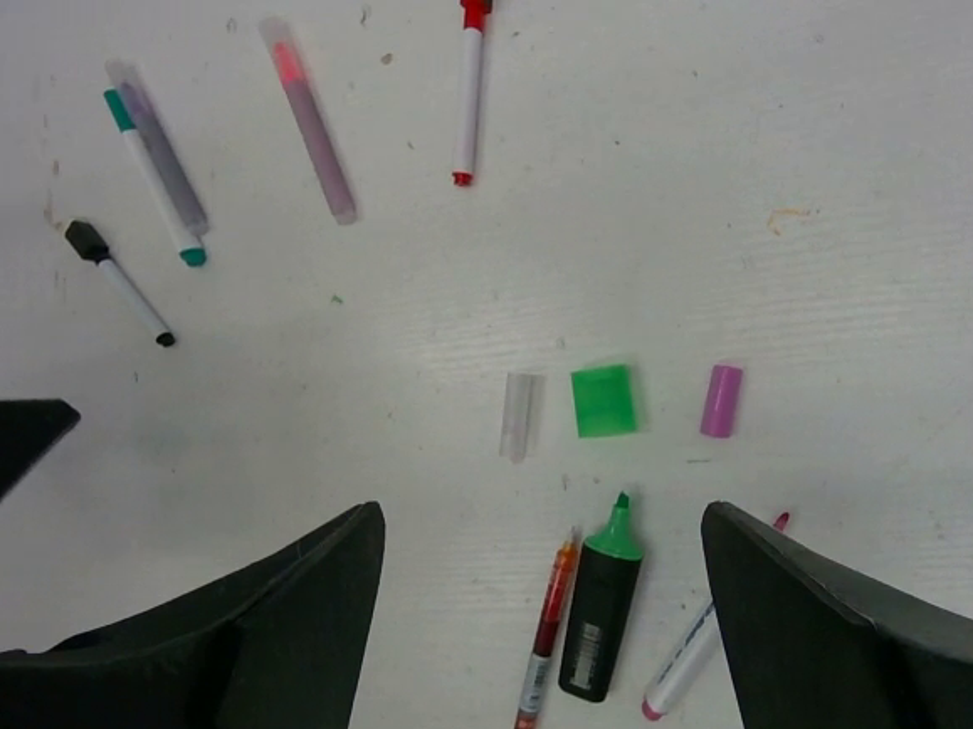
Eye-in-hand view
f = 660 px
How far do the fingertips need to slide left or right to match up with the small black cap seen at x=81, y=234?
Answer:
left: 287 millimetres
Work out how far the small black cap seen at x=81, y=234 is from the camera's viewpoint.
Answer:
~403 millimetres
